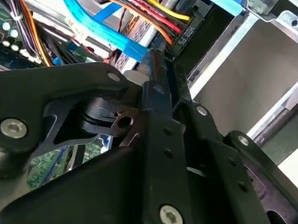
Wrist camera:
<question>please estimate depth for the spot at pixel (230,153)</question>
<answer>about 0.103 m</answer>
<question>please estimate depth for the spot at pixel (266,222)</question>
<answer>about 0.080 m</answer>
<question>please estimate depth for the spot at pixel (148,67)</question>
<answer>about 0.138 m</answer>
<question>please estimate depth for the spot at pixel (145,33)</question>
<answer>about 0.165 m</answer>
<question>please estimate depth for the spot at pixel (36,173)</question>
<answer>about 0.396 m</answer>
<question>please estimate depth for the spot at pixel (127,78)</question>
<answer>about 0.125 m</answer>
